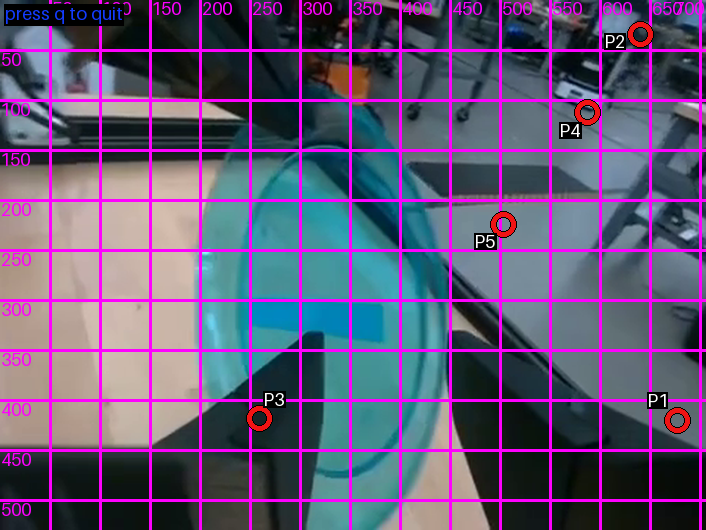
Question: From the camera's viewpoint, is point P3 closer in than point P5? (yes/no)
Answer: yes

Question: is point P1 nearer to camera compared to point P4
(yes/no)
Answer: yes

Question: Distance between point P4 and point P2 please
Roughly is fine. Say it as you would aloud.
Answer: one hundred seventeen centimetres

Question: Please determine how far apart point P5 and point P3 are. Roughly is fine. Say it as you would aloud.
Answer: two hundred ninety centimetres

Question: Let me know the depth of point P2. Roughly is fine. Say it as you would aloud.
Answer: five hundred sixty-four centimetres

